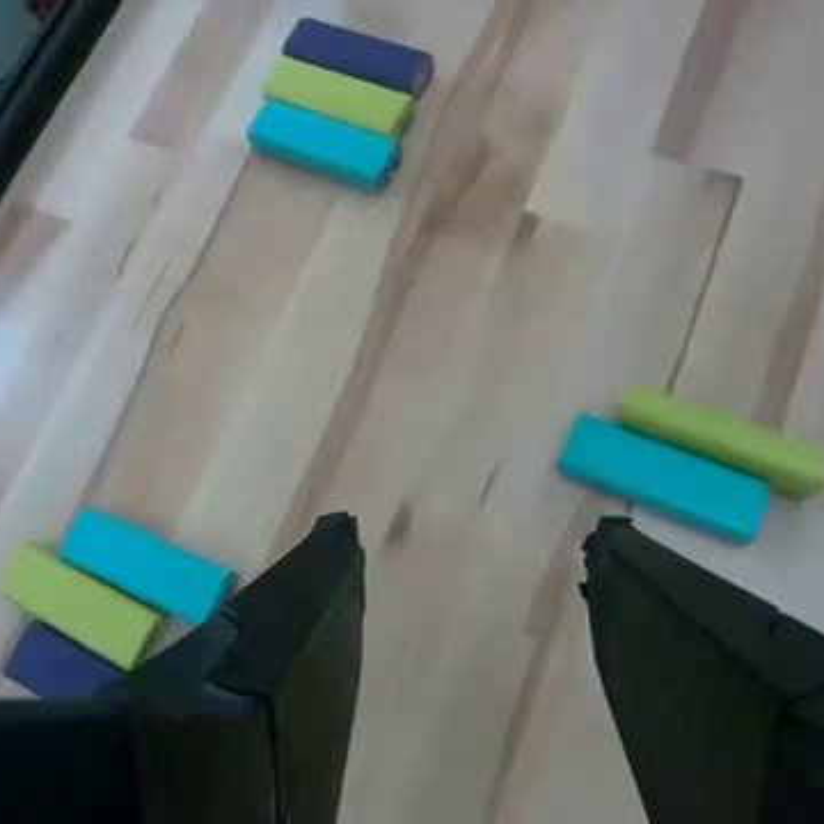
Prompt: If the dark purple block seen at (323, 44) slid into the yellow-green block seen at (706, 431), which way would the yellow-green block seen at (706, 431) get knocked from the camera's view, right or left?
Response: Right

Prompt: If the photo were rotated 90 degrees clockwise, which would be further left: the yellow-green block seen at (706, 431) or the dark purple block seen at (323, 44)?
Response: The yellow-green block

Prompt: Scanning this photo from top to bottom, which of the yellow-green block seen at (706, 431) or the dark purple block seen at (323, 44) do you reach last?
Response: The yellow-green block

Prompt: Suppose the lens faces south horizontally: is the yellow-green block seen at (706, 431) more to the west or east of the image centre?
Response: West

